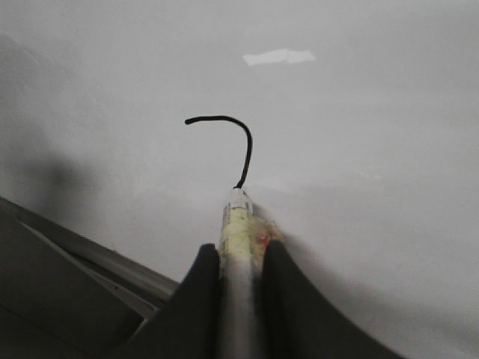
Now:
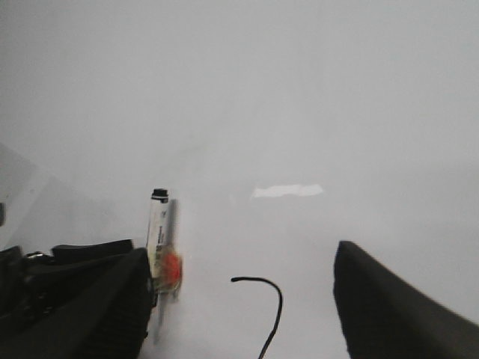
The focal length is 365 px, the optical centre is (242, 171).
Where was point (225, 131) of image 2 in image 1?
out of view
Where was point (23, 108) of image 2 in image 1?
out of view
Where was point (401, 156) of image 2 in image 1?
out of view
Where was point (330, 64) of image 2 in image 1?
out of view
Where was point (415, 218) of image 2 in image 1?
out of view
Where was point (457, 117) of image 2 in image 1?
out of view
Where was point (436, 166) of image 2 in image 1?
out of view
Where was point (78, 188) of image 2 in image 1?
out of view
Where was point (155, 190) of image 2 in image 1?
out of view
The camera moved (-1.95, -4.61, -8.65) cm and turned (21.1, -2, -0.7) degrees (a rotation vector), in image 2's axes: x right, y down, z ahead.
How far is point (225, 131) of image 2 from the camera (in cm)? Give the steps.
Match in image 1: out of view, so can't triangulate
Estimated depth ~ 31.3 cm
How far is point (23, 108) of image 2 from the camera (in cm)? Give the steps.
Match in image 1: out of view, so can't triangulate
Estimated depth ~ 61.0 cm
